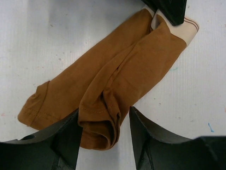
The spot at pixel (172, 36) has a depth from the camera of 17.2 centimeters.
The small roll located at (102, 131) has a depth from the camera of 15.3 centimeters.
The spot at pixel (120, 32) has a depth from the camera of 18.0 centimeters.
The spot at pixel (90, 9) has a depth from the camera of 18.5 centimeters.
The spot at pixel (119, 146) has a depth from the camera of 18.3 centimeters.
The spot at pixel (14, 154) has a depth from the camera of 4.5 centimeters.
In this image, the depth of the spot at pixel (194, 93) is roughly 20.3 centimeters.
